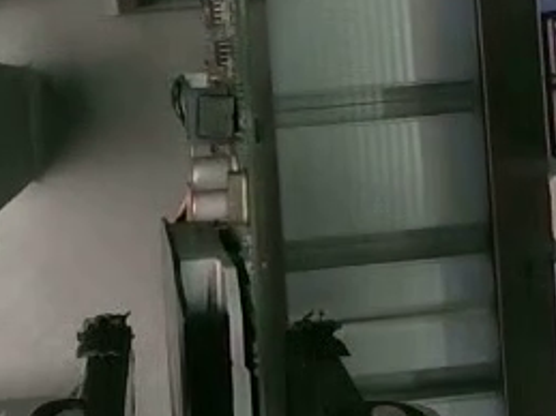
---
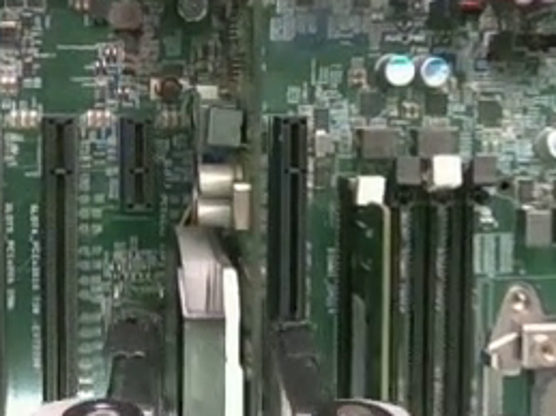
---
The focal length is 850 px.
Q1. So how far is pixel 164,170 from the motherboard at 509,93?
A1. Approximately 9.9cm.

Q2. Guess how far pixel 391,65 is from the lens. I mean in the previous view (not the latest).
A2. Approximately 23.4cm.

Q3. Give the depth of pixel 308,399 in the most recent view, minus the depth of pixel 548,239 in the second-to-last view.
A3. -10.9cm.

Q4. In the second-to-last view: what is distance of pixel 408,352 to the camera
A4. Approximately 24.6cm.

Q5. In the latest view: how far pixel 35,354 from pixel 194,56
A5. Approximately 9.2cm.

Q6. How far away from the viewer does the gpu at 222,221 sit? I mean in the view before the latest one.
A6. Approximately 16.2cm.

